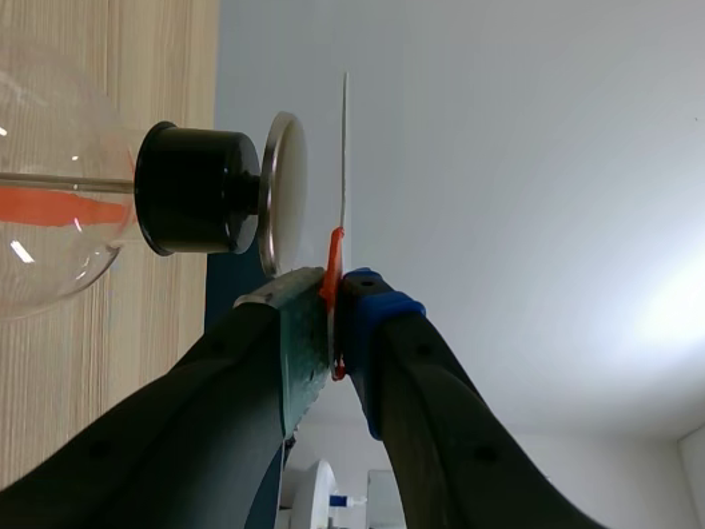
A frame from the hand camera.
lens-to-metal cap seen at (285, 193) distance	15cm
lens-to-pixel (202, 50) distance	51cm
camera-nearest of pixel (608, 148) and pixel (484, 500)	Pixel (484, 500)
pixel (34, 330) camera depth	28cm
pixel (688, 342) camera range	180cm
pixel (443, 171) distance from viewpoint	120cm
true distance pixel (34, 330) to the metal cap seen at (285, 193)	21cm
